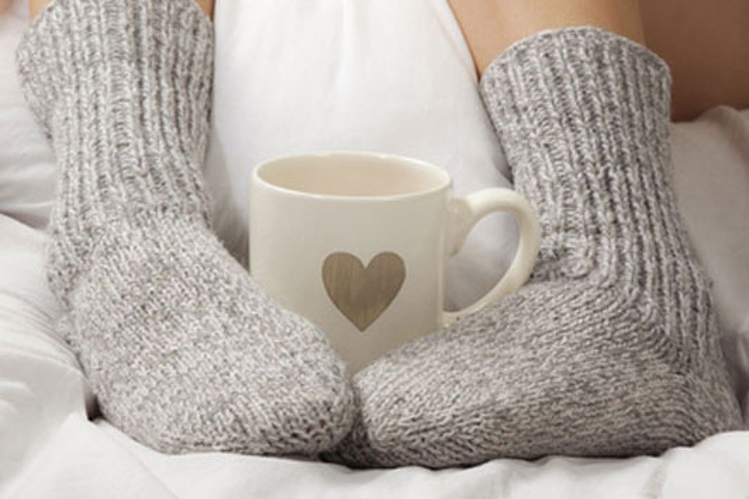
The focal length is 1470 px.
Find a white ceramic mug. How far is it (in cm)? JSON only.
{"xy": [370, 245], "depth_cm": 64.5}
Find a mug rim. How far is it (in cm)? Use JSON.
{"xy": [349, 197], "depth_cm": 64.5}
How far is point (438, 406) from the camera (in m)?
0.61
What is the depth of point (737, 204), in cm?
87.4
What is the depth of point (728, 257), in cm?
82.9
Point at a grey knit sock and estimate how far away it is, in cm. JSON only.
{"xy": [582, 290], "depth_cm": 69.0}
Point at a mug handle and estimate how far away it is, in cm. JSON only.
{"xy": [525, 243], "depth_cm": 69.7}
